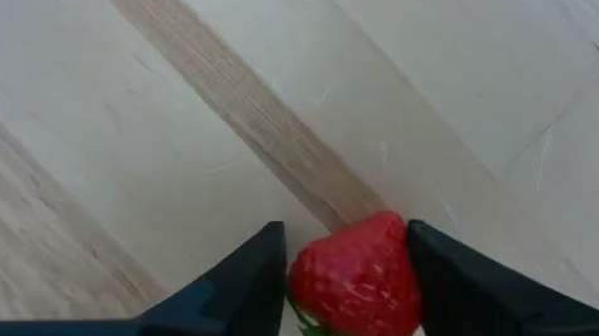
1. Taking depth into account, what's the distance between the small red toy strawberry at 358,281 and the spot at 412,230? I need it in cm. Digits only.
2.3
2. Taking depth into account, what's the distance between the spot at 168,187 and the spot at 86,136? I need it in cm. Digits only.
2.5
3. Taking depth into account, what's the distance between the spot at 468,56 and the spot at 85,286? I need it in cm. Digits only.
12.2
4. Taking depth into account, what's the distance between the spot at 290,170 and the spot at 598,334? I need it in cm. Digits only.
7.8
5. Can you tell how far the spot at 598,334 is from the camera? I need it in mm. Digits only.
43
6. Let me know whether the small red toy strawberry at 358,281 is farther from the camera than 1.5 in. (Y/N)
Y
